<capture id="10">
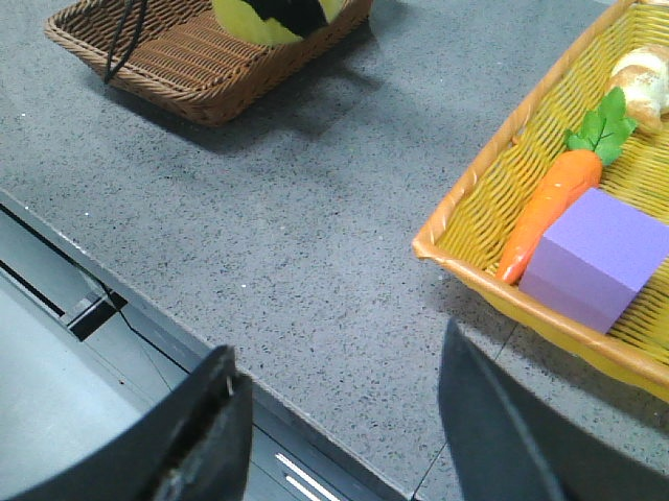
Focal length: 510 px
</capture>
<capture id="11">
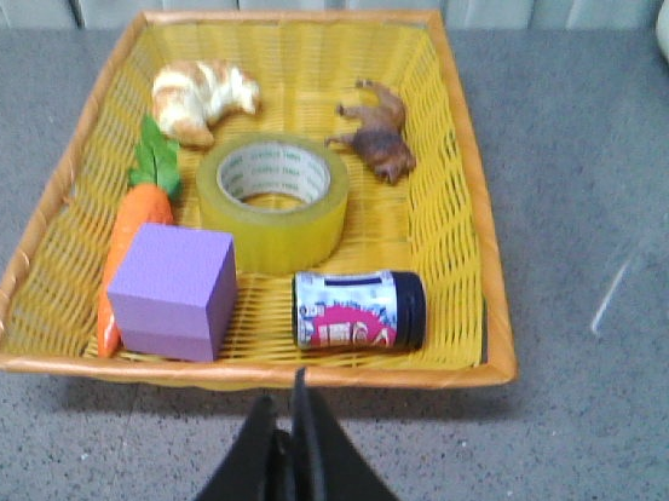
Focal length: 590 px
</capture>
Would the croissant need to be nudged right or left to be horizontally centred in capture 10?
Left

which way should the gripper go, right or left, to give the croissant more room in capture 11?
Right

